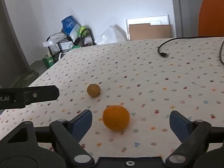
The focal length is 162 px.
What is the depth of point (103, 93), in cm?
30.9
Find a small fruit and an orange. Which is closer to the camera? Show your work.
Small fruit: pixel (94, 90), depth ≈ 30.0 cm
Orange: pixel (116, 117), depth ≈ 21.2 cm
Comparison: 21.2 < 30.0
Closer: orange
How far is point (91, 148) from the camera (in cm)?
20.6
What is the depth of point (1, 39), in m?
1.870
